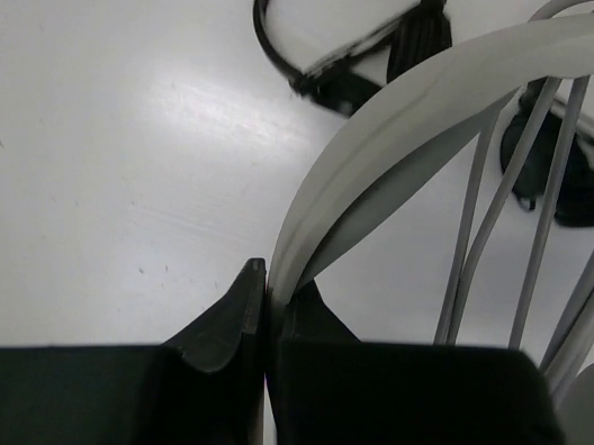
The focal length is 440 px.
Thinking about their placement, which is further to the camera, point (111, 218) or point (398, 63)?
point (111, 218)

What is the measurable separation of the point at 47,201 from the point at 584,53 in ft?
1.50

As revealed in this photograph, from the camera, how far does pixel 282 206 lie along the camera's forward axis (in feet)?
1.37

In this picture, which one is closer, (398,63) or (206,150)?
(398,63)

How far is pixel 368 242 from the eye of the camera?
1.378 feet

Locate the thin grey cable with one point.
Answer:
[477, 230]

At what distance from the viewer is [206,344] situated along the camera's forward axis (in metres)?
0.08

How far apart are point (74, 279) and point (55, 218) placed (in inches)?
2.51

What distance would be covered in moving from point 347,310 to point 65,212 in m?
0.29

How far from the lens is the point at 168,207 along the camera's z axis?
0.42 m

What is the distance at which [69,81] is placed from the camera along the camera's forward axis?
1.337 feet

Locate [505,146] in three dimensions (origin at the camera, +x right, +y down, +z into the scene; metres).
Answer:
(0.181, -0.066, 0.381)

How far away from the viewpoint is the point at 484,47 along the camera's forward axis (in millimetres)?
96

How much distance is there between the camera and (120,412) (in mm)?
34

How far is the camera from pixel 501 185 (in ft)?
1.22

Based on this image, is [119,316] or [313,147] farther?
[119,316]

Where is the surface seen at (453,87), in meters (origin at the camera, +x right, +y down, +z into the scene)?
(0.034, -0.029, 0.095)

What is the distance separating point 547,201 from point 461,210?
70 mm
